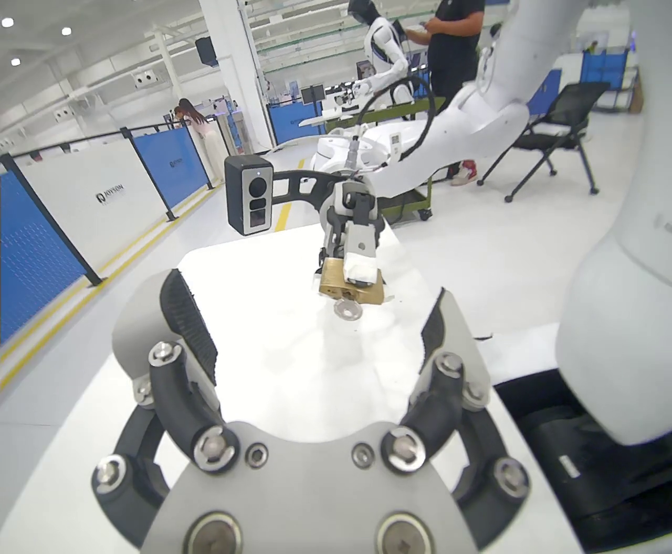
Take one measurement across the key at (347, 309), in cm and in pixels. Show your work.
Physical size ~ 2.0 cm
Edges: (334, 307), (362, 313)
Size in the image = sqrt((362 - 334)**2 + (313 - 307)**2) = 29 px
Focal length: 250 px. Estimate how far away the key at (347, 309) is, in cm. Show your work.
Depth = focal length * physical size / size in the image = 250 * 2.0 / 29 = 17.2 cm
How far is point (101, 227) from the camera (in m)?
2.203
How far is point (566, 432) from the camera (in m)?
0.476
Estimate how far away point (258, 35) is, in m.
4.191
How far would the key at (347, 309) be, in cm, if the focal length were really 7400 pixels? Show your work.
Depth = focal length * physical size / size in the image = 7400 * 2.0 / 29 = 510.3 cm
